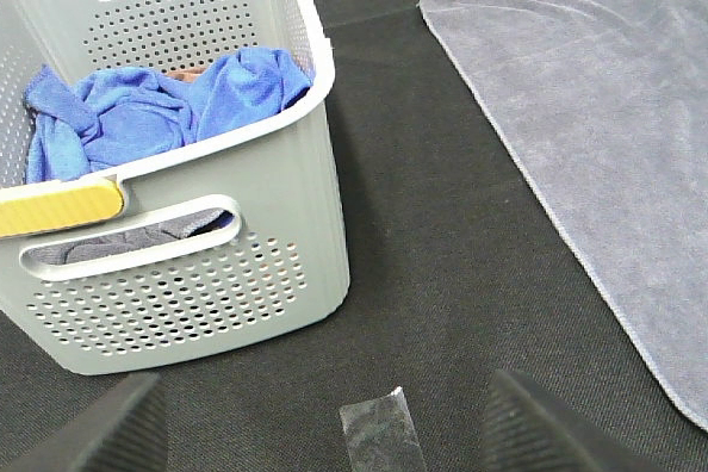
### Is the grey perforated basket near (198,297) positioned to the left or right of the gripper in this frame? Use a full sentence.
To center on the grey perforated basket near (198,297), the arm must translate left.

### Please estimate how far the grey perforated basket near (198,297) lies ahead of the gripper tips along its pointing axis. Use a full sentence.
Along the gripper's pointing direction, the grey perforated basket near (198,297) lies ahead of the fingertips by 23.9 centimetres.

